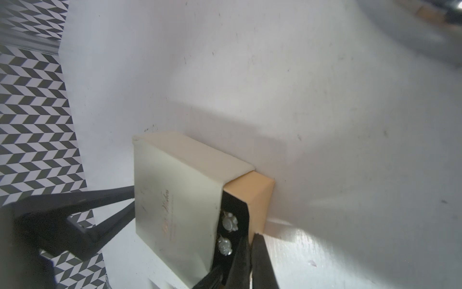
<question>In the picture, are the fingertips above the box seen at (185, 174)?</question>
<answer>No.</answer>
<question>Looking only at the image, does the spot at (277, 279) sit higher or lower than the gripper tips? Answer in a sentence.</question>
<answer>In the image, the spot at (277, 279) appears lower than the gripper tips.</answer>
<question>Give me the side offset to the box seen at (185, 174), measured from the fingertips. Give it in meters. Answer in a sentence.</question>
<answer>In the left-right direction, the box is displaced from the claw by 0.036 metres to the left.</answer>
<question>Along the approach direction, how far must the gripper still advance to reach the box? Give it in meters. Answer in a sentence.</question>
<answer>The fingertips would come level with the box after a forward move of 0.021 metres.</answer>
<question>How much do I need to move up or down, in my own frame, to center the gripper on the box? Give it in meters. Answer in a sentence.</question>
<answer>To bring the jaws onto the box vertically in the wrist view, the gripper should travel 0.029 metres up.</answer>
